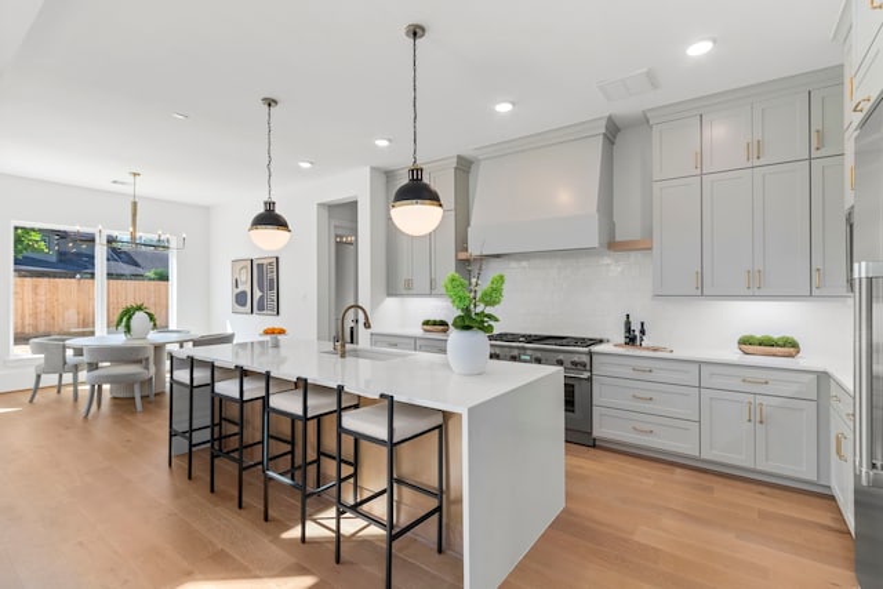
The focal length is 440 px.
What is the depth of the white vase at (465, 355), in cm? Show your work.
Edges: (468, 330), (468, 376)
Real size ≈ 24.2 cm
Apparent size = 376 - 330 = 46 px
Depth = focal length * real size / apparent size = 440 * 24.2 / 46 = 231.5 cm
